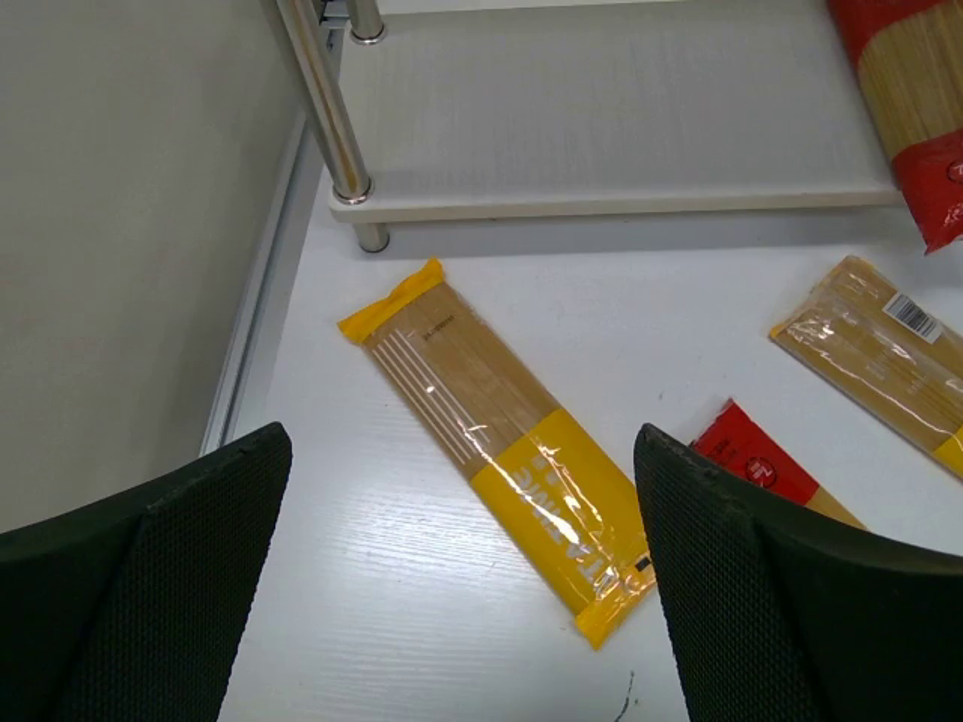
gripper opening for the yellow packet at pixel <560, 497> (millimetres) = 80
the yellow packet at pixel <560, 497> long side (millimetres) = 271
the red packet at pixel <733, 442> camera distance (millimetres) = 394
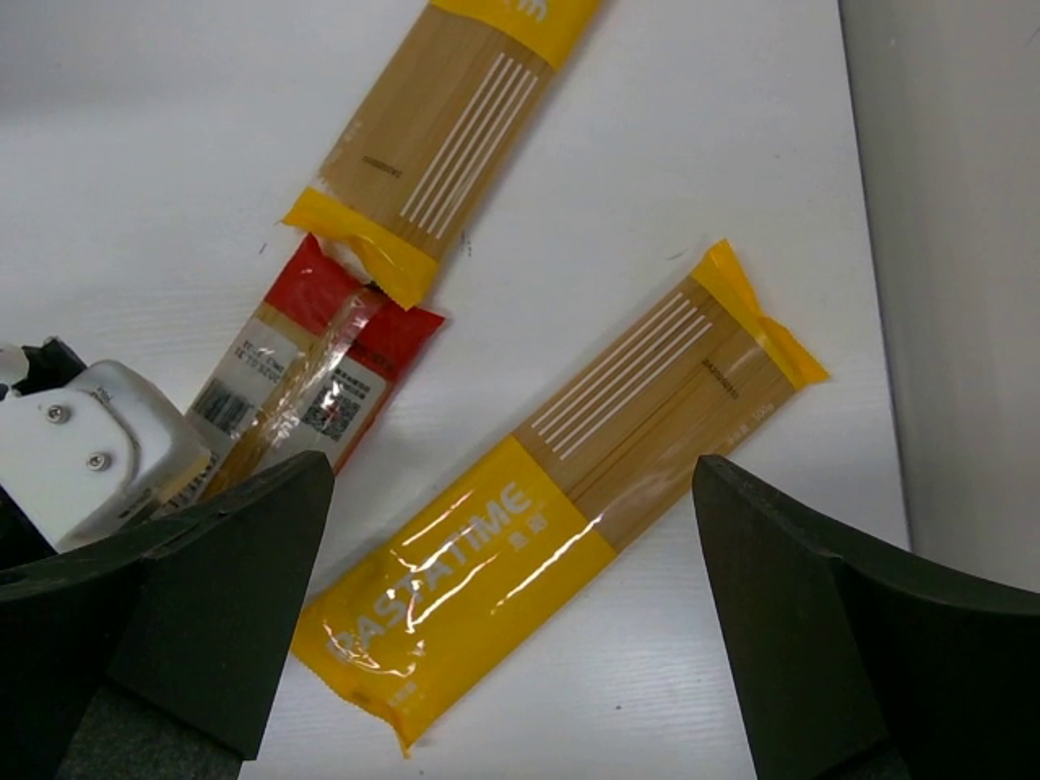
the yellow packet at pixel <446, 600> camera distance (millimetres) = 327
